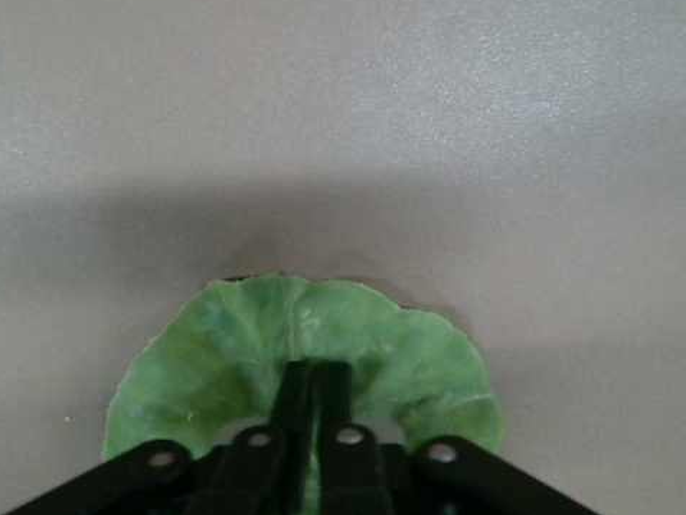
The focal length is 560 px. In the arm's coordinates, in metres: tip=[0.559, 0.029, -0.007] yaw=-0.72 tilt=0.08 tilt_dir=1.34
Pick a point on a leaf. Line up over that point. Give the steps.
Leaf: pixel (300, 323)
Going straight down, the gripper lands at: (319, 385)
Gap right in the picture ≈ -0.004 m
Gap up in the picture ≈ 0.023 m
Picture right, in the arm's axes = (cos(yaw), sin(yaw)) = (cos(-0.72), sin(-0.72)) = (0.752, -0.659)
Picture up, in the arm's axes = (-sin(yaw), cos(yaw)) = (0.659, 0.752)
Move = gap right · picture right + gap up · picture up = -0.004 · (0.752, -0.659) + 0.023 · (0.659, 0.752) = (0.012, 0.020) m
Target = tip + move = (0.559, 0.029) + (0.012, 0.020) = (0.571, 0.049) m
Length of the move = √(0.012² + 0.020²) = 0.023 m
Lined up before moving (within 0.02 m)? 0.023 ≥ 0.02, so no
